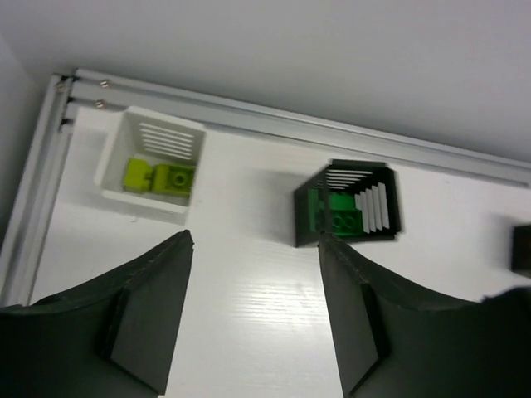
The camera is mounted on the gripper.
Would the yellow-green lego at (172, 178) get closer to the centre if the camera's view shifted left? yes
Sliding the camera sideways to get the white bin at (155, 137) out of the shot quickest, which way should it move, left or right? right
